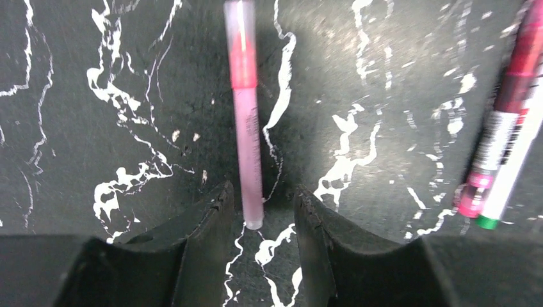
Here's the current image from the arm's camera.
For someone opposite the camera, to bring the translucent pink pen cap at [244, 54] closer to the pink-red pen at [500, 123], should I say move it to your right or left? left
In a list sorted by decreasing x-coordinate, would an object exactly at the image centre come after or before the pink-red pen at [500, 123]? after
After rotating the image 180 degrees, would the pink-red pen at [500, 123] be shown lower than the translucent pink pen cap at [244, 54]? no
